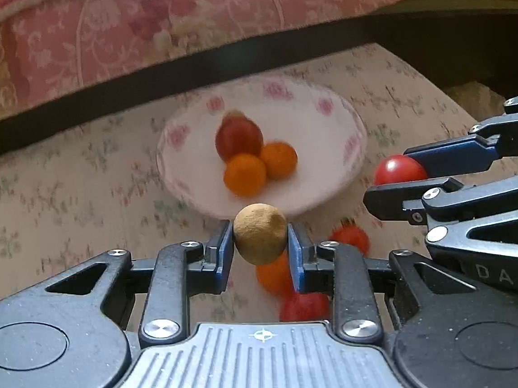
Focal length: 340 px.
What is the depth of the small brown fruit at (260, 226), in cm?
14.8
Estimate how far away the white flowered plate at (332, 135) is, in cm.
29.3
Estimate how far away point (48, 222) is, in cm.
27.1
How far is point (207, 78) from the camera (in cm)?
39.9
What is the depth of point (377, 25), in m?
0.43
